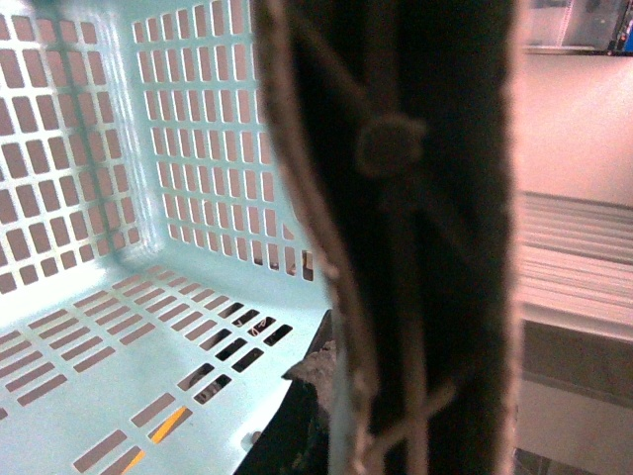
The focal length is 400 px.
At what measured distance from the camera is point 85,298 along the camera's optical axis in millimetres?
294

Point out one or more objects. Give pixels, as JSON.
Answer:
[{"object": "brown handle", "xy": [396, 198]}]

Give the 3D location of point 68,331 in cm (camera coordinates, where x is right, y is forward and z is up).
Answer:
(-16.7, 26.5, -6.0)

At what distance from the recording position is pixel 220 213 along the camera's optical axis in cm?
30.1

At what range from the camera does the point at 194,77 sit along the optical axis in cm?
26.6

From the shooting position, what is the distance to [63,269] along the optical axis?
0.968ft

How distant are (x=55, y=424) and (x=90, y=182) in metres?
0.168

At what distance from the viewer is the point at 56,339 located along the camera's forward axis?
0.847 ft

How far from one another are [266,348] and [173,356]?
0.058 metres

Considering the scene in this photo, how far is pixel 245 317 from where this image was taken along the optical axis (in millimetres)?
272

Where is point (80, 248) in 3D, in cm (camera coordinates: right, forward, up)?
(-18.1, 30.1, -0.5)

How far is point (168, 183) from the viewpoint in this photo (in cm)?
31.5

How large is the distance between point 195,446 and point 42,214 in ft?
0.646

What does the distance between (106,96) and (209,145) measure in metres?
0.084

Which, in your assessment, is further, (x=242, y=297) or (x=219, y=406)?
(x=242, y=297)

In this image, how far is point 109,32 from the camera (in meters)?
0.273

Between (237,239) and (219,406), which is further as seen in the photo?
(237,239)
